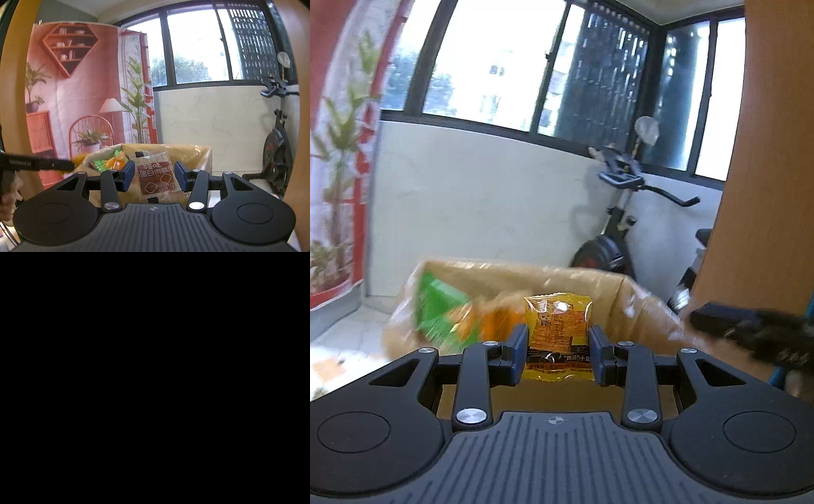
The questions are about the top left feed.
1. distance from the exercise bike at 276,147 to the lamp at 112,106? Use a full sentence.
Taking depth into account, the exercise bike at 276,147 and the lamp at 112,106 are 4.7 ft apart.
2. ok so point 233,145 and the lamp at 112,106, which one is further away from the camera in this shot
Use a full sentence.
Looking at point 233,145 and the lamp at 112,106, the one further back is point 233,145.
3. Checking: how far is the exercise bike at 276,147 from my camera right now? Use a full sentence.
Looking through the camera, the exercise bike at 276,147 is about 2.7 ft away.
